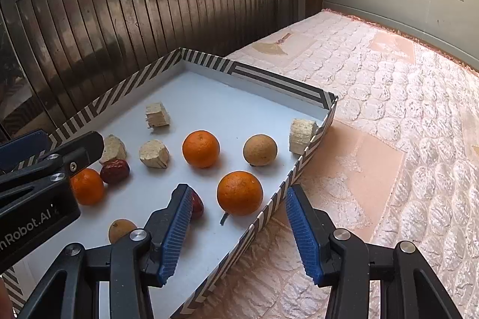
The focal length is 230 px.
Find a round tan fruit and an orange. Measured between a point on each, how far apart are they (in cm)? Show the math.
Round tan fruit: pixel (259, 150), depth ≈ 18.1 cm
Orange: pixel (201, 147), depth ≈ 18.5 cm
Difference in the image plane ≈ 4.7 cm
Depth difference = 18.5 - 18.1 = 0.4 cm
Total distance = √(difference in the image plane² + depth difference²) = √(4.7² + 0.4²) = 4.7 cm
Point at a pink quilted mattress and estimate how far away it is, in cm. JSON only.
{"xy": [421, 157], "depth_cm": 18.2}
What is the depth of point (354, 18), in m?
0.491
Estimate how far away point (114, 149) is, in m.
0.198
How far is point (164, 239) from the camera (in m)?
0.072
